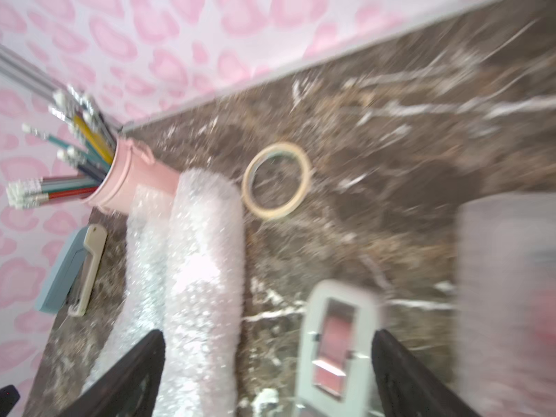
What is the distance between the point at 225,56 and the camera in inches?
15.05

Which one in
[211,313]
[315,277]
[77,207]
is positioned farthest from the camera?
[77,207]

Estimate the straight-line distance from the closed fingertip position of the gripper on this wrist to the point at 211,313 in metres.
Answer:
0.144

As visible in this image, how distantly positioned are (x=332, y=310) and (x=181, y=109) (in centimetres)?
45.1

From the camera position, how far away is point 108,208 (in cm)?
31.4

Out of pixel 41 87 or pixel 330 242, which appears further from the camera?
pixel 41 87

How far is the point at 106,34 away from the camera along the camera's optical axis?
370 mm

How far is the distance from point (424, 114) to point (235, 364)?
0.316 meters

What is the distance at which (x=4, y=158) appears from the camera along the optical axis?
434 millimetres

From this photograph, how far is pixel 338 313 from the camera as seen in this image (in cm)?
17.9

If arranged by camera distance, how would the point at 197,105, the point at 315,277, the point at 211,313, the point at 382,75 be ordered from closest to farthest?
the point at 211,313
the point at 315,277
the point at 382,75
the point at 197,105

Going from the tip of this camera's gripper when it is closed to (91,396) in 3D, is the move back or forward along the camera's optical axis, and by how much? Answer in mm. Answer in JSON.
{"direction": "back", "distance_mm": 35}

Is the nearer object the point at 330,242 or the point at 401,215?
the point at 401,215

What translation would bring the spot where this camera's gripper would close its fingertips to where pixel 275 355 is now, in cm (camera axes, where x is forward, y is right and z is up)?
(14.3, 0.1, -8.9)

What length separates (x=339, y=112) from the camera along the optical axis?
0.958 ft

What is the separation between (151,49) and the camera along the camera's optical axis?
386 millimetres

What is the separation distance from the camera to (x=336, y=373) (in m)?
0.162

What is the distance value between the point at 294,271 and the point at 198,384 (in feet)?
0.431

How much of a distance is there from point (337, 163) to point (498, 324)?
182mm

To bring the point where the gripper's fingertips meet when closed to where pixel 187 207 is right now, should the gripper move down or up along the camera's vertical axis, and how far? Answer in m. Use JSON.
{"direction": "up", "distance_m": 0.052}

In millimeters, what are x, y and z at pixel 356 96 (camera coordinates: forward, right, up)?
(289, 94, 127)

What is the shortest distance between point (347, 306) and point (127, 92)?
22.62 inches

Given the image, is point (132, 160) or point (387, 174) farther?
point (132, 160)

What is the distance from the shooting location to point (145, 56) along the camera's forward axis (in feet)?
1.309

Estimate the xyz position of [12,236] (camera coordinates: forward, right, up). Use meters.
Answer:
(0.445, -0.541, -0.053)

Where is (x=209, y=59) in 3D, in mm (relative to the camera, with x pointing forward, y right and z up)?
(393, -117, 236)

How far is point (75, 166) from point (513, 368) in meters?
0.372
